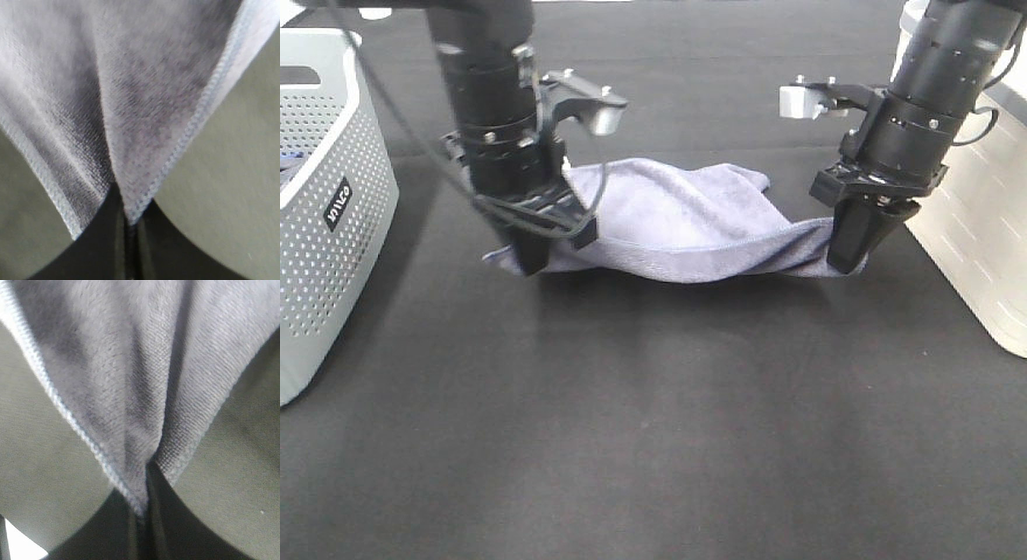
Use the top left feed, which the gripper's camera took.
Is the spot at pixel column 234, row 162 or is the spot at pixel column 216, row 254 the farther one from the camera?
That would be the spot at pixel column 216, row 254.
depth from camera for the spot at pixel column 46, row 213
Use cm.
24.8 cm or so.
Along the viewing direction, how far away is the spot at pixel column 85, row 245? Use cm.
Depth: 7.4 cm.
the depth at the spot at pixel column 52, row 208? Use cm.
About 24.7 cm from the camera.
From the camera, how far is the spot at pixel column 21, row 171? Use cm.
Looks like 23.1 cm.
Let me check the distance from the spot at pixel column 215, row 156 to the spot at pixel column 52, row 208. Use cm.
~14.2 cm
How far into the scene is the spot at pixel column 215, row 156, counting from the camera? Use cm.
Depth: 23.2 cm.
